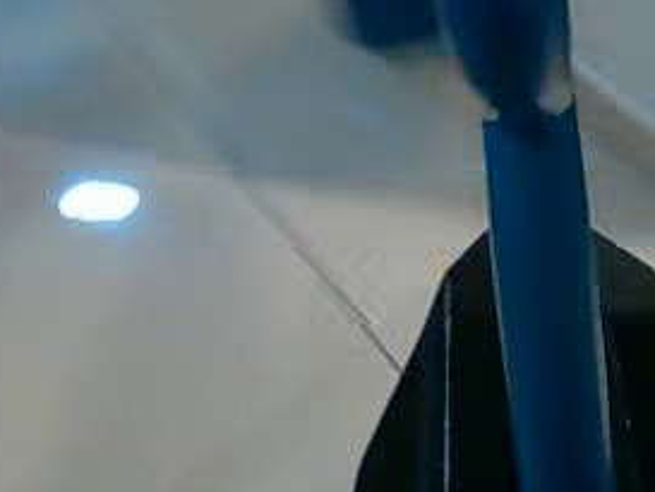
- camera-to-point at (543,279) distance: 6.3 cm
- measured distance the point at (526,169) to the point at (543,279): 0.7 cm
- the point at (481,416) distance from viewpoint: 7.4 cm
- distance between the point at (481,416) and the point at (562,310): 1.4 cm
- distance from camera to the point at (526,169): 6.2 cm
